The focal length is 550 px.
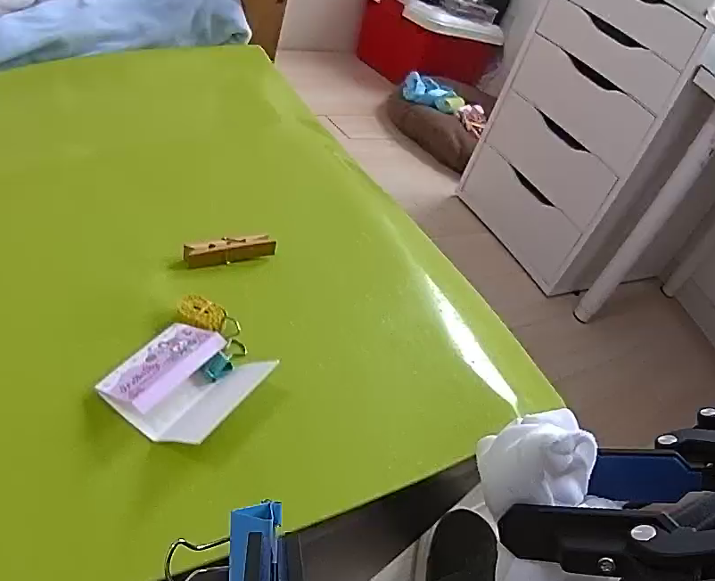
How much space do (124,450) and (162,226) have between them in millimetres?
176

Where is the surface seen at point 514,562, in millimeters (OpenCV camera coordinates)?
(51, 79, 148)

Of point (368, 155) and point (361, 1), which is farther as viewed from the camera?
point (361, 1)

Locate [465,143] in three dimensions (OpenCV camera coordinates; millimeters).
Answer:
(284, -389, 1377)

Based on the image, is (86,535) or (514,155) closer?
(86,535)

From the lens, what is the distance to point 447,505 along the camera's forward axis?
0.397 metres

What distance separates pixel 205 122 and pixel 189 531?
38.5 cm

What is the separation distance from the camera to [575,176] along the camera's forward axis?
103.0 centimetres

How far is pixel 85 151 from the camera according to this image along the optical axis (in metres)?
0.410

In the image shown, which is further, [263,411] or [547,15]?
[547,15]

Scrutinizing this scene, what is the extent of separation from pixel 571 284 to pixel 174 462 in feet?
3.517

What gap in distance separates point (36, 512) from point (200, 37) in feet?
1.999

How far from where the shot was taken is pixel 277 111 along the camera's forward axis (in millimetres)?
543

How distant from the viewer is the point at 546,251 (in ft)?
3.706

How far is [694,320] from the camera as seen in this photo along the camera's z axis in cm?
135.8

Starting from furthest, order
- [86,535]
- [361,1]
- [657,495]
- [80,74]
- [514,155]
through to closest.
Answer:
[361,1] → [514,155] → [80,74] → [86,535] → [657,495]

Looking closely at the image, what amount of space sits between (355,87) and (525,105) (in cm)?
71.0

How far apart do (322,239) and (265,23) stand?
1.423ft

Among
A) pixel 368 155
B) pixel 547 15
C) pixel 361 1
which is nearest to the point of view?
pixel 547 15

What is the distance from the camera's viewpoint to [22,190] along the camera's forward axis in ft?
1.170

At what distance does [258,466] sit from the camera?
0.255 m

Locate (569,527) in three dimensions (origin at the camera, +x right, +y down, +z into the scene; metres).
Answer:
(0.062, 0.062, 0.136)

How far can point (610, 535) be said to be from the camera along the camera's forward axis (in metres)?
0.127
